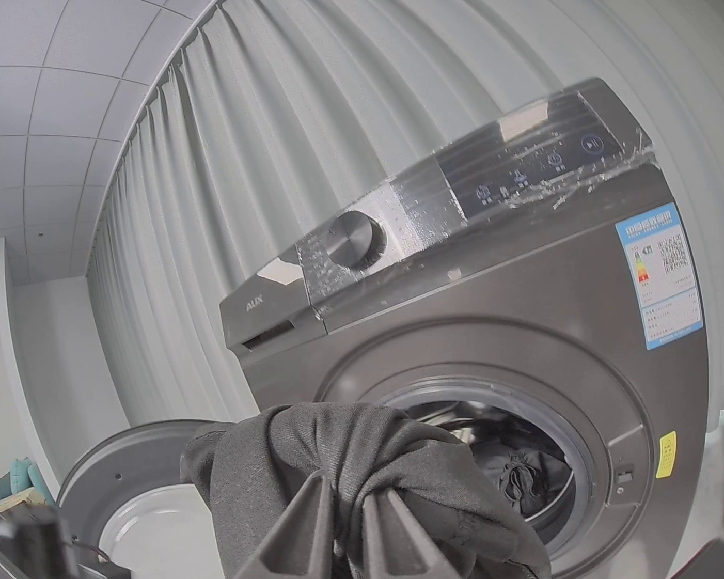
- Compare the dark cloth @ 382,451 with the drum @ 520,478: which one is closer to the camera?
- The dark cloth is nearer the lens.
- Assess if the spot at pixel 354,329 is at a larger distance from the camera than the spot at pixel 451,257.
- Yep.
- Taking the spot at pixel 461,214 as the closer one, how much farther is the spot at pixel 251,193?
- Close to 31.4 inches.
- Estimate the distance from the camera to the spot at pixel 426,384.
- Somewhere near 10.7 inches.
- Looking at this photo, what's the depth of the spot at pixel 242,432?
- Estimated at 3.6 inches.
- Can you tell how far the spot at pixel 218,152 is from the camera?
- Roughly 44.6 inches from the viewpoint.
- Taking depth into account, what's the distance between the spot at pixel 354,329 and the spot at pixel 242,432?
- Best guess: 8.4 inches.
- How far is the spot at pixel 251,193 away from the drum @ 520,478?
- My estimate is 47.4 inches.
